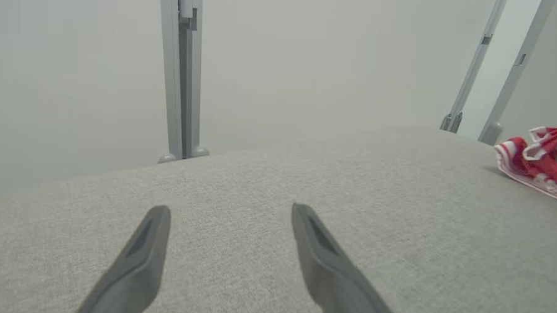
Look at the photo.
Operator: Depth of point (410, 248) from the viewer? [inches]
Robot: 9 inches
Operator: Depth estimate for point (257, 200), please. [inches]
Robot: 10 inches
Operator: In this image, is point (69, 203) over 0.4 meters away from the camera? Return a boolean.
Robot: False
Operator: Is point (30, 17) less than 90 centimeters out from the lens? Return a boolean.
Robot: True
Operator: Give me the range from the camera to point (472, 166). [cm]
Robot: 38 centimeters
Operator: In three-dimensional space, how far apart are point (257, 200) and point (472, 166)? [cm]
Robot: 27 centimeters
